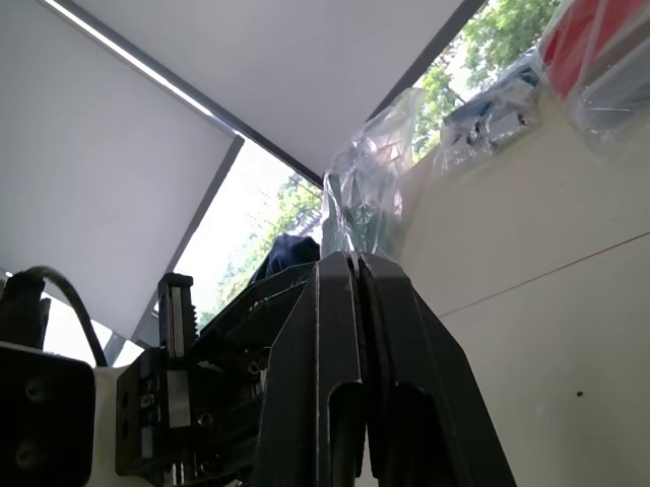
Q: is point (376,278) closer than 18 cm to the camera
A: yes
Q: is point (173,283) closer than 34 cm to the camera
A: yes
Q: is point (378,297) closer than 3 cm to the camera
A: no
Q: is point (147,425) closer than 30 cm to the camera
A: yes
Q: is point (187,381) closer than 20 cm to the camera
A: yes
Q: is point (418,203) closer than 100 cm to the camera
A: yes
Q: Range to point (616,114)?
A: 27.1 cm
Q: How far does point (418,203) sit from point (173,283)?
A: 42.4 cm
